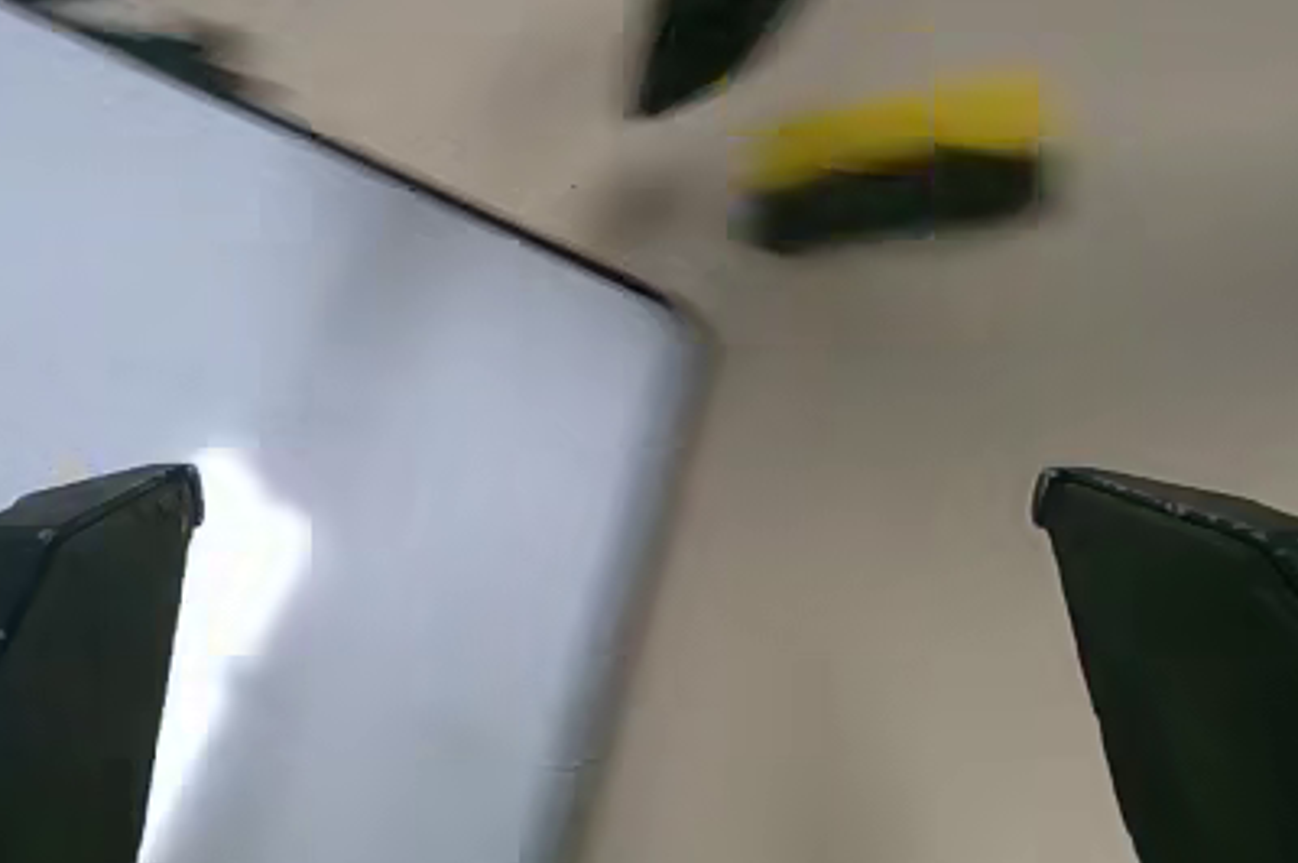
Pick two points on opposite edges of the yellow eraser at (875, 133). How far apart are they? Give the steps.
True size ≈ 6.8 cm
Opposite edges: (750, 151), (1049, 109)
Size in the image = √((1049 - 750)² + (151 - 109)²) = 302 px
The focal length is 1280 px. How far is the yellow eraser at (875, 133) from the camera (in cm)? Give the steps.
Depth = focal length · true size / size in the image = 1280 · 6.8 / 302 = 28.8 cm
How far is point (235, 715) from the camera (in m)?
0.178
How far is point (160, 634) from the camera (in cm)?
9.5
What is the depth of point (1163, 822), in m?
0.084
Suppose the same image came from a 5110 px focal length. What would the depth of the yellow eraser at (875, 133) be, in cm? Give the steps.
Depth = focal length · true size / size in the image = 5110 · 6.8 / 302 = 115.1 cm
